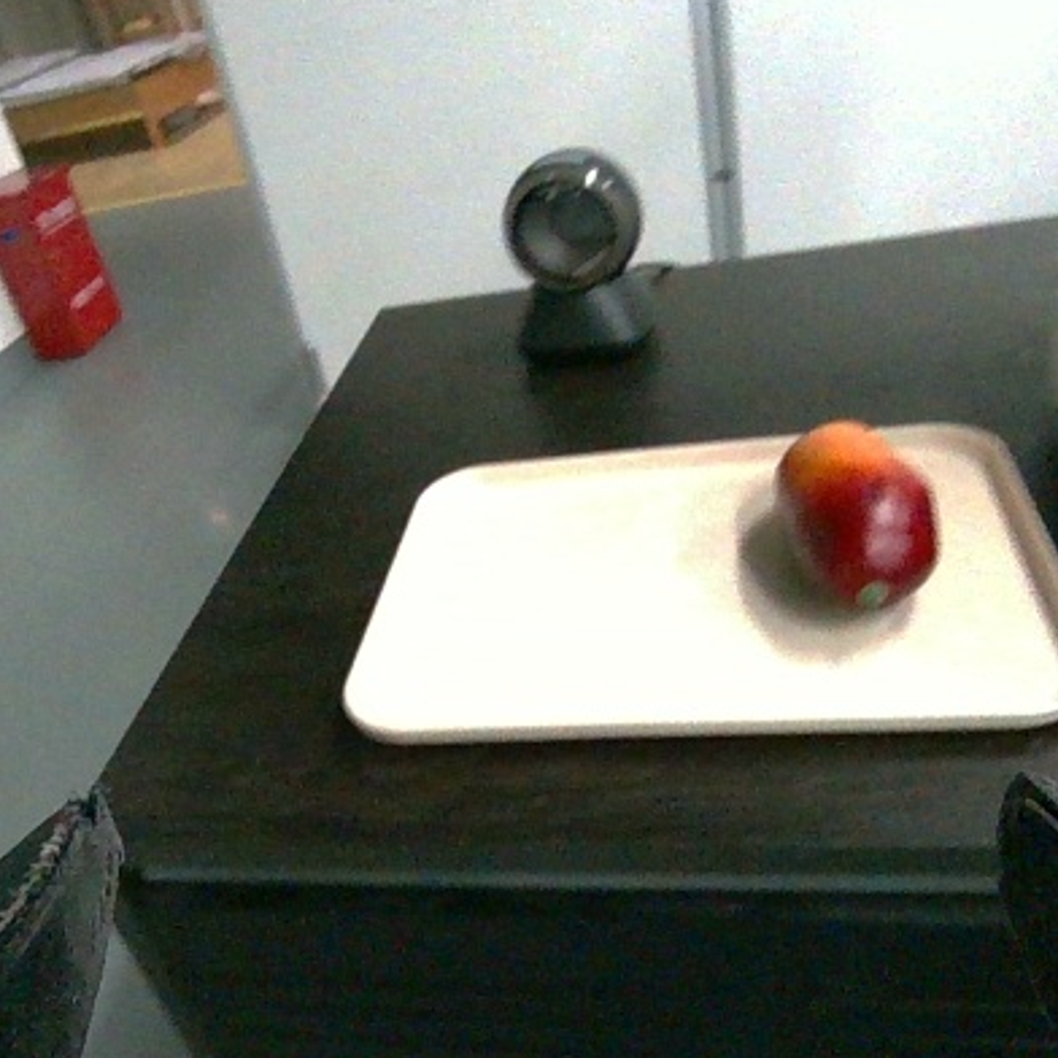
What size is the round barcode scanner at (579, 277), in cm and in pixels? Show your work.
Actual size ≈ 13.7 cm
Endpoints: (563, 149), (590, 358)
Apparent size = √((590 − 563)² + (358 − 149)²) = 211 px
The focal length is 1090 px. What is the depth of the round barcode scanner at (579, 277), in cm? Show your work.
Depth = focal length × actual size / apparent size = 1090 × 13.7 / 211 = 70.8 cm
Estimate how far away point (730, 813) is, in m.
0.404
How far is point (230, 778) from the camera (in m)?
0.479
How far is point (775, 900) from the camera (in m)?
0.387
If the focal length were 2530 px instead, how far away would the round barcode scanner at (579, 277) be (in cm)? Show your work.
Depth = focal length × actual size / apparent size = 2530 × 13.7 / 211 = 164.3 cm
